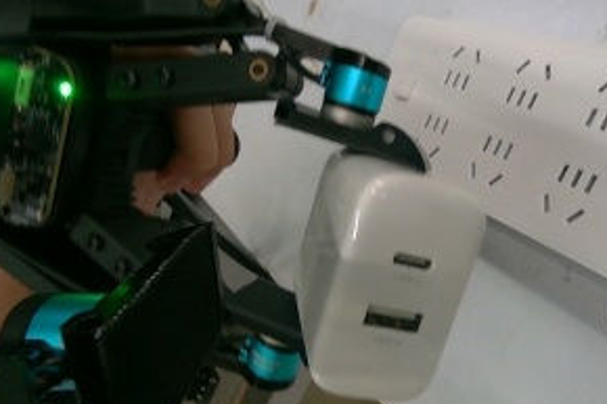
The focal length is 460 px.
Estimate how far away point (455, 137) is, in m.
0.234
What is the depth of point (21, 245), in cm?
10.8
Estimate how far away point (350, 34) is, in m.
0.363
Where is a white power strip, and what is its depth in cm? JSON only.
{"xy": [595, 137], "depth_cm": 18.4}
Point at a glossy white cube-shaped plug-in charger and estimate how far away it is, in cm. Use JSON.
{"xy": [396, 225], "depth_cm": 7.2}
